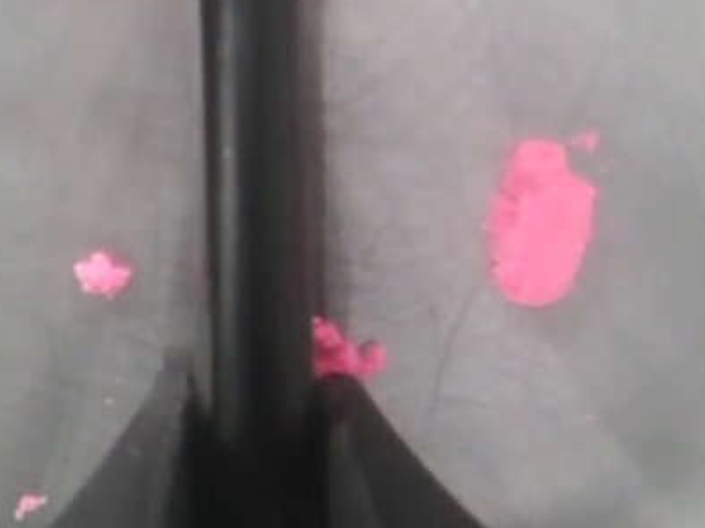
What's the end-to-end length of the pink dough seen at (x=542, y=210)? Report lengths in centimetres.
2.1
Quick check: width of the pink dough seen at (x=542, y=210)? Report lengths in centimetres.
1.3
